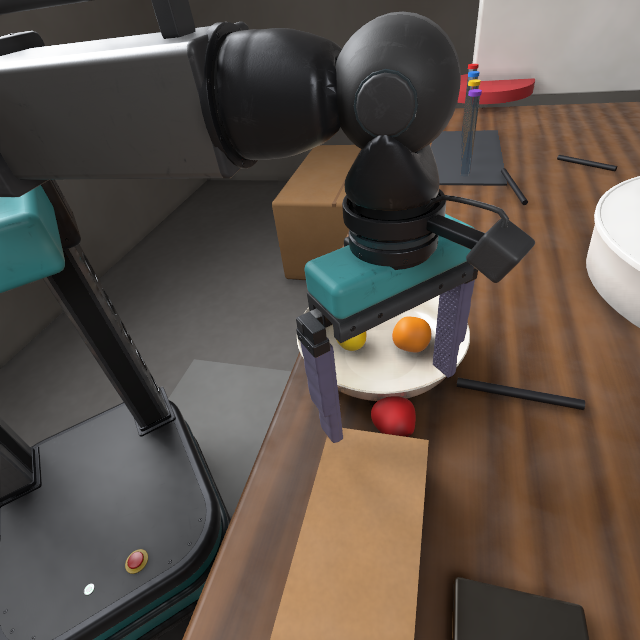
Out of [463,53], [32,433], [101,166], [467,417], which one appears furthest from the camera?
[463,53]

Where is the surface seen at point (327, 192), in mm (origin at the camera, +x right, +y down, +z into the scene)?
(34, -570, 1898)

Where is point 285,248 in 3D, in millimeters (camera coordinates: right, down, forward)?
(-164, -340, 2018)

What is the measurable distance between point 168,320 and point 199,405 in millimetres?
591

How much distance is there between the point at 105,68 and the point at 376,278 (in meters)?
0.205

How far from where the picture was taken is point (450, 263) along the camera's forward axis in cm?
32.0

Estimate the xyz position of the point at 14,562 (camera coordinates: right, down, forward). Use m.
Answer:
(-0.668, 0.530, 0.928)

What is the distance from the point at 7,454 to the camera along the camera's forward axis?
3.264 ft

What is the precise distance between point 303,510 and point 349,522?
83mm

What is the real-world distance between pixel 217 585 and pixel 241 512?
68 mm

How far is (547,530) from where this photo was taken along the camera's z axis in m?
0.395

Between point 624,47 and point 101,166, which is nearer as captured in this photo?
point 101,166

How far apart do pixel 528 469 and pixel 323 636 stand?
0.868 ft

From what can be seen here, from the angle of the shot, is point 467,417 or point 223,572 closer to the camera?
point 223,572

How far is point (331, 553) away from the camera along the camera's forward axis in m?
0.347

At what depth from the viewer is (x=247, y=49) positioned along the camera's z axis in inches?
9.26

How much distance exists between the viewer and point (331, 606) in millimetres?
318

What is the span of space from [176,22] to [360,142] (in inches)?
5.02

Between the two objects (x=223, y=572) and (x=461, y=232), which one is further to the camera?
(x=223, y=572)

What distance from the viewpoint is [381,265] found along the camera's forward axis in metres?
0.289

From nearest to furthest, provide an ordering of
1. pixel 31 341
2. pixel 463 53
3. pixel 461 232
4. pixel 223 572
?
pixel 461 232, pixel 223 572, pixel 31 341, pixel 463 53

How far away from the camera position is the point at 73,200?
213.1 centimetres

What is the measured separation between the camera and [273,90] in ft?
0.763
